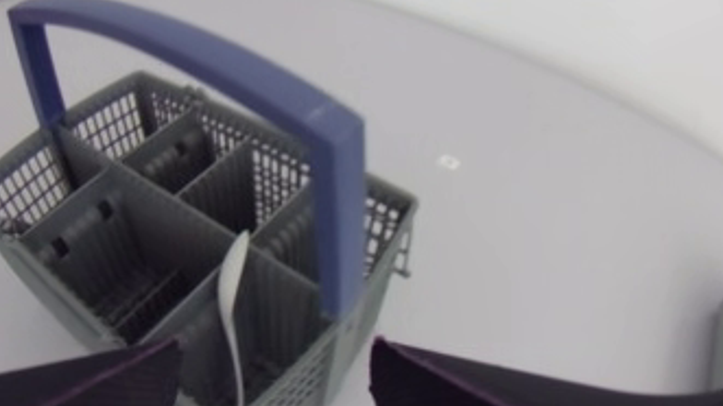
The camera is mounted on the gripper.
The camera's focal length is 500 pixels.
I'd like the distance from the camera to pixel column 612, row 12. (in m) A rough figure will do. 0.53 metres
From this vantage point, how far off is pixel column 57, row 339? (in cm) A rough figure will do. 29 centimetres
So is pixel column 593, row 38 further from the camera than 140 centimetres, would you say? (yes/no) No
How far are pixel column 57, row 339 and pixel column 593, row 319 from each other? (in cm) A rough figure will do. 40 centimetres
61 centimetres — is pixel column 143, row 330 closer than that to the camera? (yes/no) Yes
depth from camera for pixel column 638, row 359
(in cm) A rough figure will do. 33 centimetres
